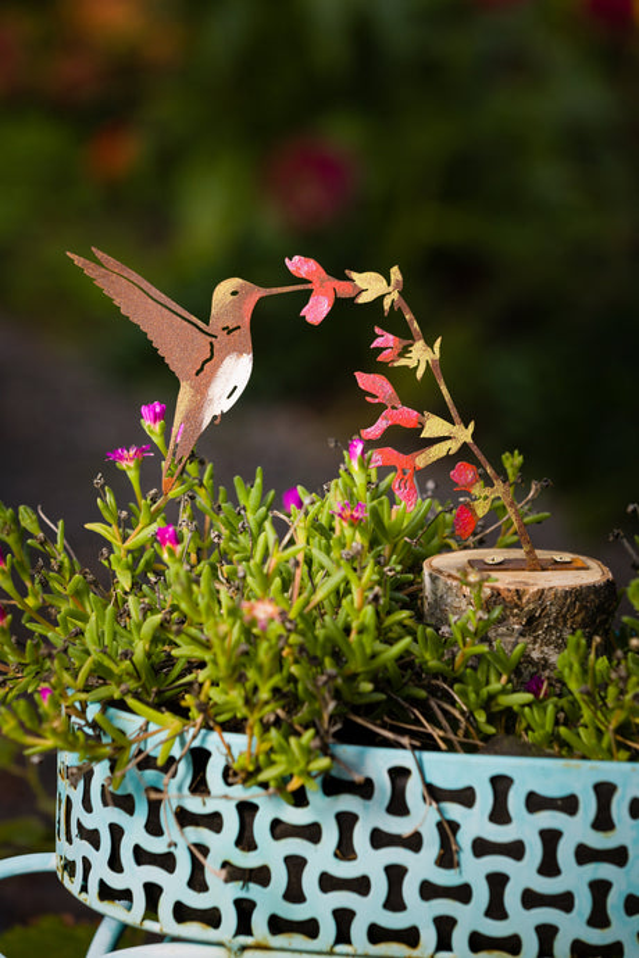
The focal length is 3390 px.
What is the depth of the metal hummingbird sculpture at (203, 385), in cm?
140.3
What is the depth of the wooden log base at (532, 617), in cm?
137.1
